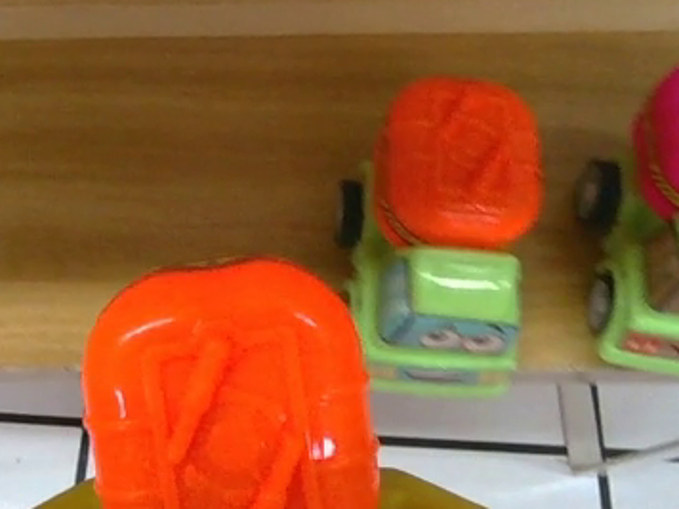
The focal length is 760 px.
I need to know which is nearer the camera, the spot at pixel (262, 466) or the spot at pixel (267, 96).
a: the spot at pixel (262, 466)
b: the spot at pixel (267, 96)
a
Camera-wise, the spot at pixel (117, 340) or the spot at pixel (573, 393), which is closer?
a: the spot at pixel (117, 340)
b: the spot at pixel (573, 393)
a
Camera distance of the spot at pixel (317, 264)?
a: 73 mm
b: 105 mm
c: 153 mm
c
